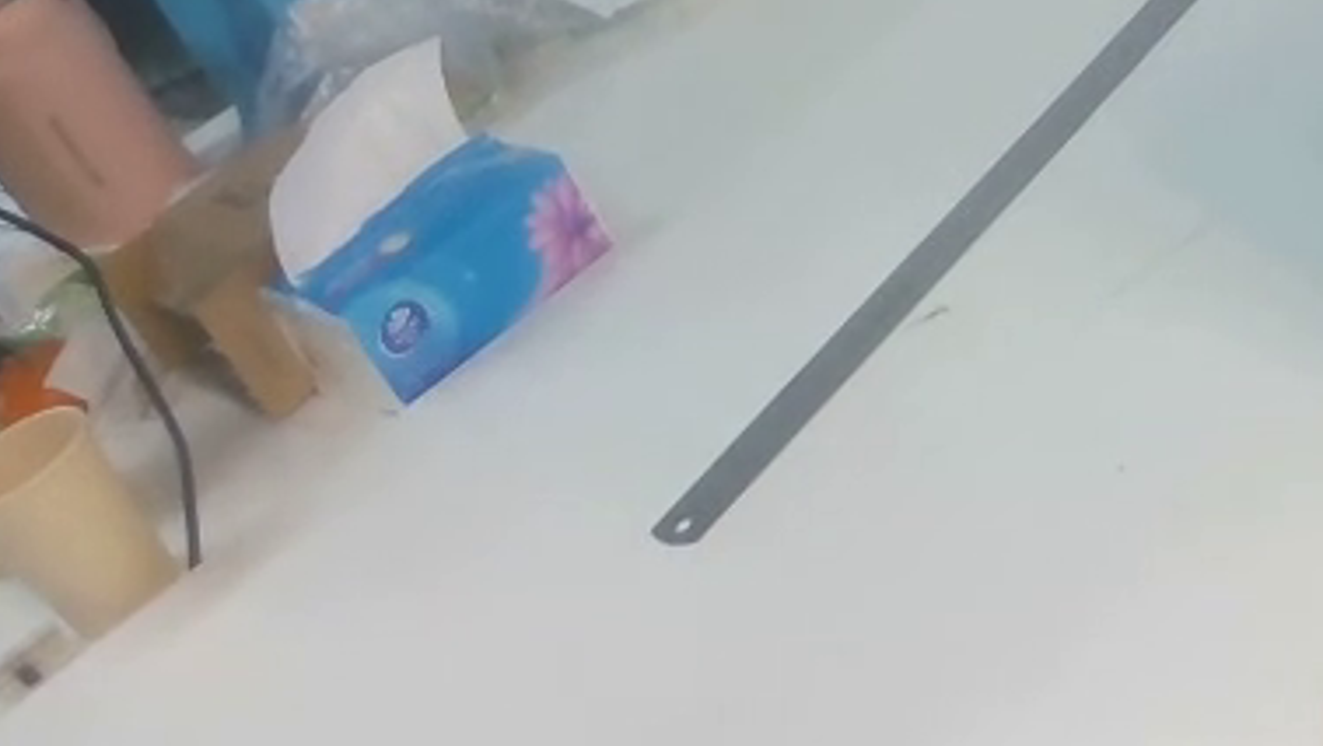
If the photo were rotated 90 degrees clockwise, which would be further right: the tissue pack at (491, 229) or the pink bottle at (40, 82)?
the pink bottle
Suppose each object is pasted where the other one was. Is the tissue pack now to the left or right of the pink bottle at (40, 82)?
left
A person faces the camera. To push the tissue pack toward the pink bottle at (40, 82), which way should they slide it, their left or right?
right
